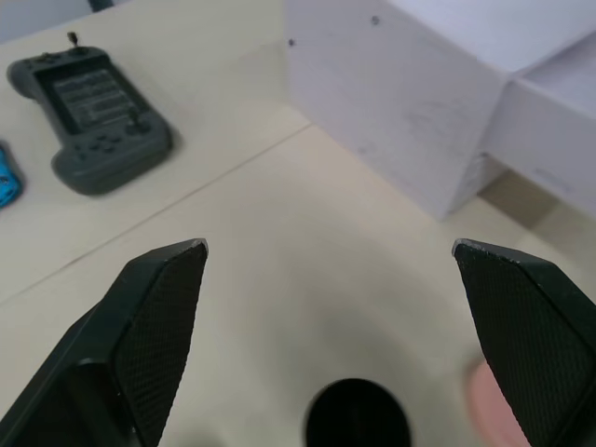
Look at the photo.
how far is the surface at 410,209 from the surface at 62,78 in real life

Best guess: 344 mm.

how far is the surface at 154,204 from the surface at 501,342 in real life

Best guess: 277 mm.

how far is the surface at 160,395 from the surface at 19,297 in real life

Best guess: 254 mm.

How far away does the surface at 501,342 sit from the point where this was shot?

Its depth is about 78 mm.

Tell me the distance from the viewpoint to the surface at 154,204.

The camera is 300 mm from the surface at 154,204.

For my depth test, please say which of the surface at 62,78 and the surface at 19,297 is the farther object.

The surface at 62,78 is deeper.

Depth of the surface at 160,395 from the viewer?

Depth: 69 mm.

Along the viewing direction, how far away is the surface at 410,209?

Close to 291 mm.

